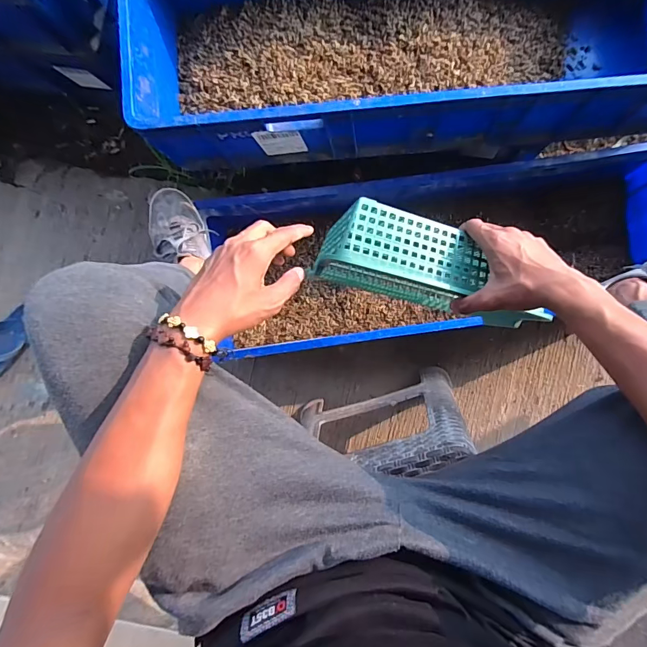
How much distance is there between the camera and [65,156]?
115.0cm

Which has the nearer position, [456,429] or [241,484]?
[241,484]

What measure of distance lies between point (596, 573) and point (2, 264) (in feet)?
4.513

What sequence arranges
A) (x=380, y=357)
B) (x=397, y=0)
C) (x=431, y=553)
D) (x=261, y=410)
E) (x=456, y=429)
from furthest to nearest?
(x=380, y=357)
(x=397, y=0)
(x=456, y=429)
(x=261, y=410)
(x=431, y=553)

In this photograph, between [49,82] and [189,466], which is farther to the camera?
[49,82]

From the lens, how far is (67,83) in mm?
1077

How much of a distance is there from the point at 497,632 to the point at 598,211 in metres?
0.892

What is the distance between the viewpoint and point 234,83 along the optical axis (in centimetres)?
80.3

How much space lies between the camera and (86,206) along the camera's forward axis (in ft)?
3.686

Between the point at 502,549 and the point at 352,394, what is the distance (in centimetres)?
63.8

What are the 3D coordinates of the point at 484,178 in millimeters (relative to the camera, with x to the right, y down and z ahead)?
(348, -309, 812)

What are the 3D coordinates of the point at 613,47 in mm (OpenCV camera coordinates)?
(598, -568, 741)

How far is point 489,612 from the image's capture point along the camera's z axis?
36.3cm

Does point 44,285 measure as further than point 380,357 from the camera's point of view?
No

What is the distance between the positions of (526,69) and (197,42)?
66.4cm

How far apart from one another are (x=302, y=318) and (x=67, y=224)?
2.228ft

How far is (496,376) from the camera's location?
95.9 centimetres

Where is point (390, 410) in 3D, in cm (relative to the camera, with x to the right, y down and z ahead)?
(17.5, 21.4, 99.7)

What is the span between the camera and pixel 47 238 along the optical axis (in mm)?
1136

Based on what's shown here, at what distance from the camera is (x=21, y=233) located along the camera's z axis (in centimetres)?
114.1

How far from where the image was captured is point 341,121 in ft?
2.255

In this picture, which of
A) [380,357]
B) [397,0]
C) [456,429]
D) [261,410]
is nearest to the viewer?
[261,410]

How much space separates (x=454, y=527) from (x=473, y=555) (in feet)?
0.110
